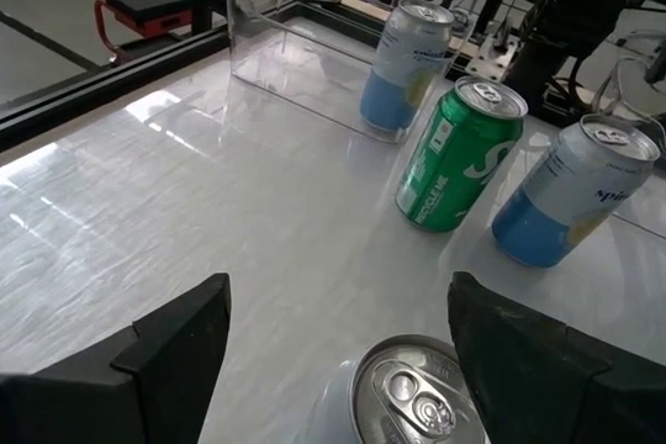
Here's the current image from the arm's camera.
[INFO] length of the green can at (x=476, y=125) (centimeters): 12.6
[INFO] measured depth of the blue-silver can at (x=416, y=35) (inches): 14.5
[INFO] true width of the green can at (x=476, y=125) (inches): 2.4
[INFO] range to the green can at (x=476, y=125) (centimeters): 27.9
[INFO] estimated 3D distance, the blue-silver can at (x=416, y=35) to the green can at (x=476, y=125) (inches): 5.5
